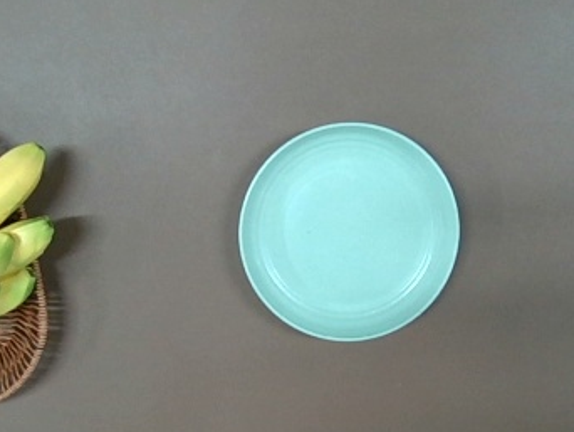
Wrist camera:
Is point 272,231 less than 100 cm out from the lens?
1. No
2. Yes
2. Yes
Is point 521,358 less than 80 cm out from the lens?
1. Yes
2. No
1. Yes
Is point 385,177 less than 80 cm out from the lens?
1. No
2. Yes
2. Yes
Is point 311,202 less than 100 cm out from the lens?
1. Yes
2. No
1. Yes
Is point 91,12 less than 92 cm out from the lens?
1. No
2. Yes
2. Yes
